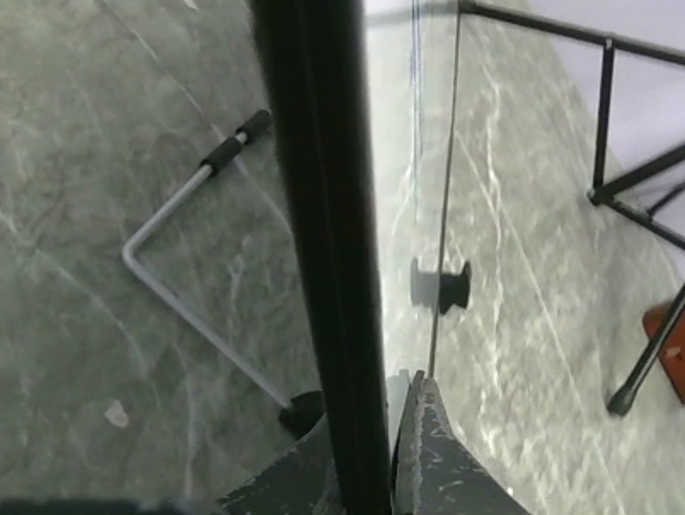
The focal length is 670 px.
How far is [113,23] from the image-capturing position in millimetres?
360

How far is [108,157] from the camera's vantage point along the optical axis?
1.050 ft

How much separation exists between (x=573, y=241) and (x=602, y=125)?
0.401ft

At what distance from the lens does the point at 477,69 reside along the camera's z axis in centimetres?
66.1

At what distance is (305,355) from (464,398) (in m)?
0.13

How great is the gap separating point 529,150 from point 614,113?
0.988 feet

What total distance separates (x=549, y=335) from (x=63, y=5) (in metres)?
0.40

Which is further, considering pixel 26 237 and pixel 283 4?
pixel 26 237

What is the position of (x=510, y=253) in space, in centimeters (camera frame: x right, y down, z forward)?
(14.1, -0.3, 54.9)

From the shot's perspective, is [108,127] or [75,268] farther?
[108,127]

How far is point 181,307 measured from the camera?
30.9cm

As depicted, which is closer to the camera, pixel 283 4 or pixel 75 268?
pixel 283 4

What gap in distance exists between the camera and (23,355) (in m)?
0.26

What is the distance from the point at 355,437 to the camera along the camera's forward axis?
73 millimetres

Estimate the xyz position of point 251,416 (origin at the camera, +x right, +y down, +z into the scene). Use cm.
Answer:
(-4.1, 7.4, 30.9)

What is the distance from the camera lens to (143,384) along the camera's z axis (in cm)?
28.1

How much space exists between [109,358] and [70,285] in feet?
0.11

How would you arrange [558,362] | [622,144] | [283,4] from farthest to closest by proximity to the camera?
[622,144] → [558,362] → [283,4]

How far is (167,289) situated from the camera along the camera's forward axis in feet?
1.02

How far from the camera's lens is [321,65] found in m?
0.05

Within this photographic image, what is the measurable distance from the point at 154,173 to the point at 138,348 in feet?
0.30

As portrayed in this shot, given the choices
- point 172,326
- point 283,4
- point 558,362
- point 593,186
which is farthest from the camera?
point 593,186

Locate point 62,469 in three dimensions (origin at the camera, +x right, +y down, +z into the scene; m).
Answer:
(-0.100, 0.077, 0.245)
